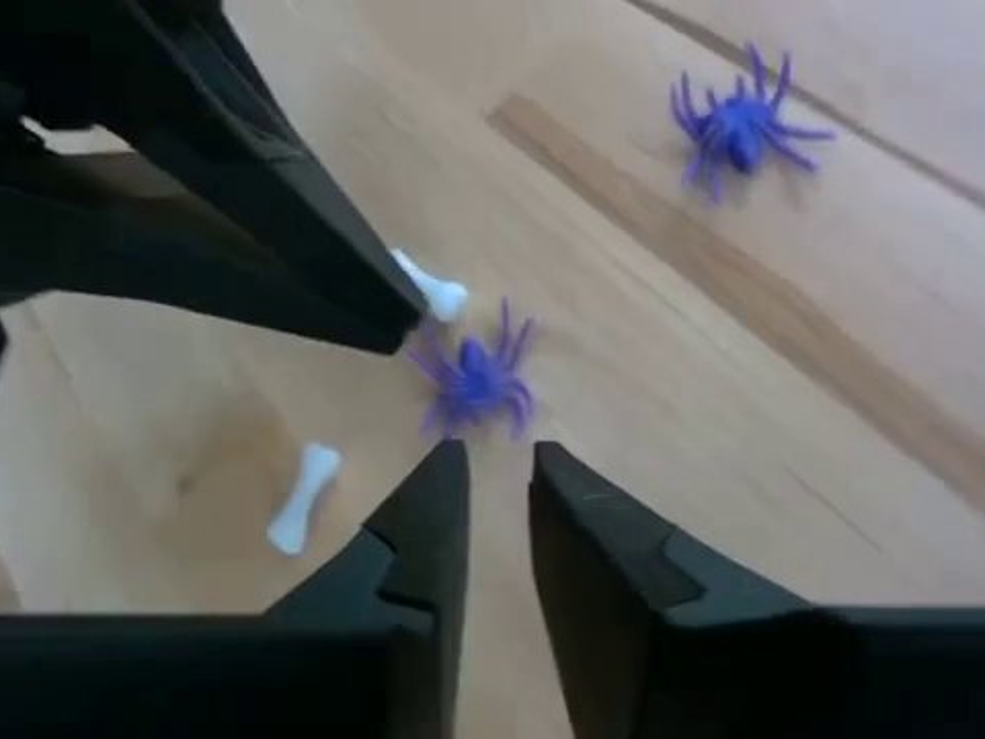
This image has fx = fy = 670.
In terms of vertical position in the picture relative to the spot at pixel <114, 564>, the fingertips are further up.
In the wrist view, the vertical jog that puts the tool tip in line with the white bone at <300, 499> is 3 cm down.
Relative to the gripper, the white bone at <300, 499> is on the left.
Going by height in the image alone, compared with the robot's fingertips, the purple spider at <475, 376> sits higher.
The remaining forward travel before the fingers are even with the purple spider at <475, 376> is 4 cm.
